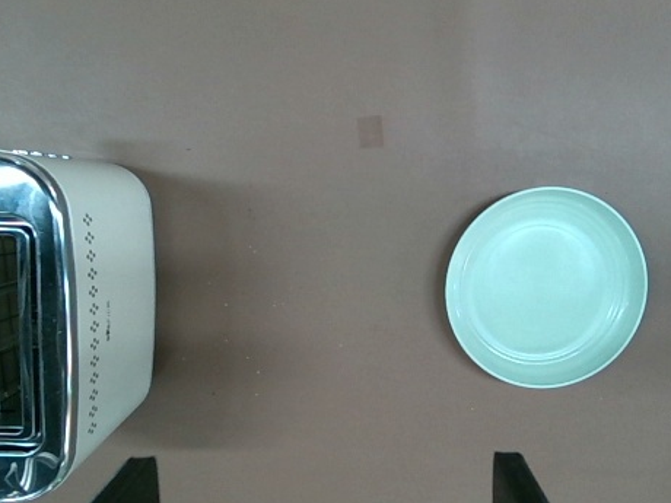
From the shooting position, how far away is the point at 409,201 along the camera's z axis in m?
0.558

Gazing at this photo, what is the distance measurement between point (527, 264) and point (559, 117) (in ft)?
0.487

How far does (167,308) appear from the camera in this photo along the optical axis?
577 millimetres

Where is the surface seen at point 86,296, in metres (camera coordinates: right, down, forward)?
(-0.178, 0.032, 0.413)

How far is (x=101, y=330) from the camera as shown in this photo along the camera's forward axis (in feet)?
1.423

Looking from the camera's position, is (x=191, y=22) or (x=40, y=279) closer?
(x=40, y=279)

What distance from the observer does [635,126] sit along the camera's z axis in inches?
21.36

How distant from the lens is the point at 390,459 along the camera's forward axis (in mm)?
588

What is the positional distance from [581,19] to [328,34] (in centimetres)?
24.5

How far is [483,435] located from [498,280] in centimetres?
16.6

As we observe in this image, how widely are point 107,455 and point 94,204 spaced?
304 millimetres

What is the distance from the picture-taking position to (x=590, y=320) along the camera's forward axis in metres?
0.556

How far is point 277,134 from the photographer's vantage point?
55.4cm

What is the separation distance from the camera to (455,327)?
0.547m

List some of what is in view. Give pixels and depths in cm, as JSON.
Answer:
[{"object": "pale green plate", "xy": [546, 285], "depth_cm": 55.5}, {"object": "toaster", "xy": [69, 306], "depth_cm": 39.4}]

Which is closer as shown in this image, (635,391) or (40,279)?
(40,279)

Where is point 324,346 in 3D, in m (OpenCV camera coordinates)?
(-0.011, 0.096, 0.576)
